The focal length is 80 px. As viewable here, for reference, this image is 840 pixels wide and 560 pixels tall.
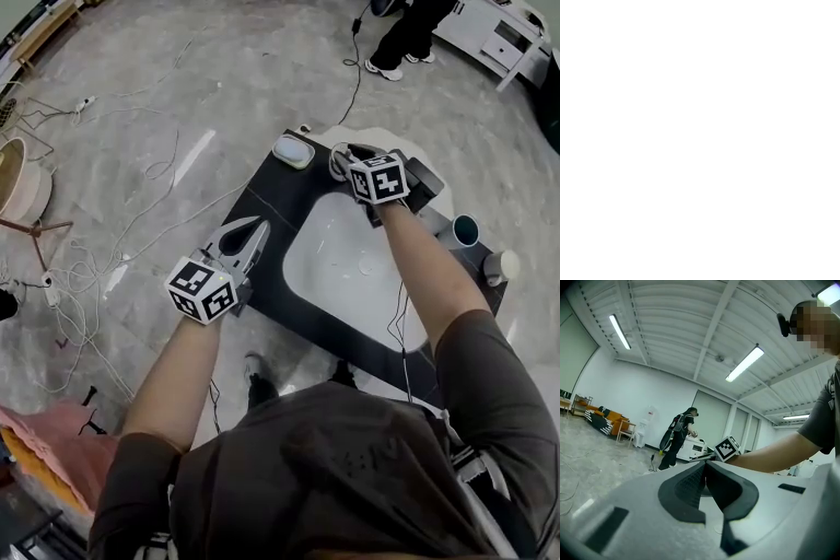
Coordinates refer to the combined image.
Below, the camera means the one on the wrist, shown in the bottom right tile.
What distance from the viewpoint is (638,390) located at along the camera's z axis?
8.198ft

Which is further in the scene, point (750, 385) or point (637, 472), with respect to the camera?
point (750, 385)

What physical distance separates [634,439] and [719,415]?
3047 mm

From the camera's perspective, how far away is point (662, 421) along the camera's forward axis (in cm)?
264.8

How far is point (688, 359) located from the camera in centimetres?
208.6

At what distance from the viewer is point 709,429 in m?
3.113

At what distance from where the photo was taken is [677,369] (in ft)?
8.755

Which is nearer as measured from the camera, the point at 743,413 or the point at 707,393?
the point at 707,393

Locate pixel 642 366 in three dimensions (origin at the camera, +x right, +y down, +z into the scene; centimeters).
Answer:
(-229.8, -212.6, 256.2)

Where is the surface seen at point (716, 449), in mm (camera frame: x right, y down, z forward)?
(55, 101, 271)

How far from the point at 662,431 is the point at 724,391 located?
8.853 feet

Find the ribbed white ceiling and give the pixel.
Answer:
(684, 319)

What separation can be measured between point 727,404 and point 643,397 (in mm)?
3245

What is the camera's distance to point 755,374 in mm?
1791

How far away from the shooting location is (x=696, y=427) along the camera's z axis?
300.5cm

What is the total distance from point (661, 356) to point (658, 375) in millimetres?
728

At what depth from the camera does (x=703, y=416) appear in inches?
121.68

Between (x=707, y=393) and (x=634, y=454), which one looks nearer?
(x=634, y=454)
